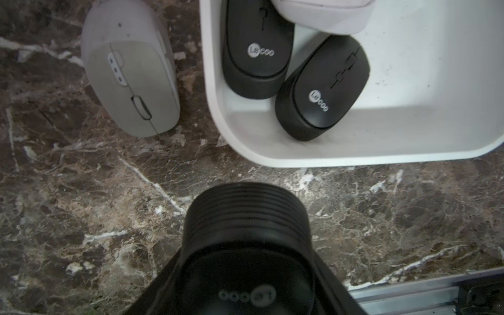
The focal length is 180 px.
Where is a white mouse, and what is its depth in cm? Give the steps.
Position in the image: (335, 16)
Edge pixels: (284, 17), (369, 17)
Size in pixels = 369 − 284 = 85 px
Physical size ≈ 6.5 cm
Distance from the camera = focal length × physical size ÷ size in pixels = 180 × 6.5 ÷ 85 = 13.8 cm
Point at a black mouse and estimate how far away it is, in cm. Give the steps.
Position in the image: (321, 90)
Edge pixels: (300, 65), (347, 111)
Size in pixels = √((347 − 300)² + (111 − 65)²) = 66 px
Physical size ≈ 5.6 cm
Distance from the camera = focal length × physical size ÷ size in pixels = 180 × 5.6 ÷ 66 = 15.3 cm
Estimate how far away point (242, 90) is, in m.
0.15
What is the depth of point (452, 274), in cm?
24.5
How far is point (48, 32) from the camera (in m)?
0.15
